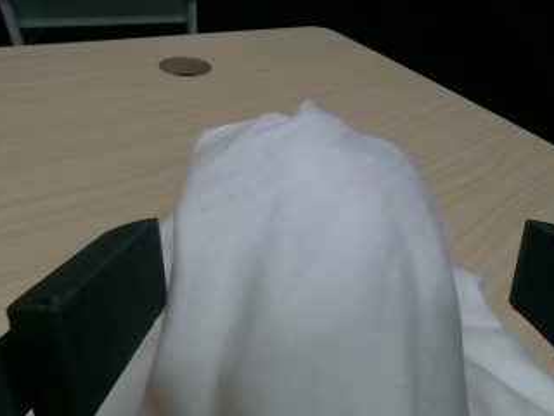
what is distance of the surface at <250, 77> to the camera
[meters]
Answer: 0.373 m.
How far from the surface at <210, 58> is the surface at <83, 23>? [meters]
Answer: 1.678 m.
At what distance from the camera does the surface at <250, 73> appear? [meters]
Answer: 0.380 m.
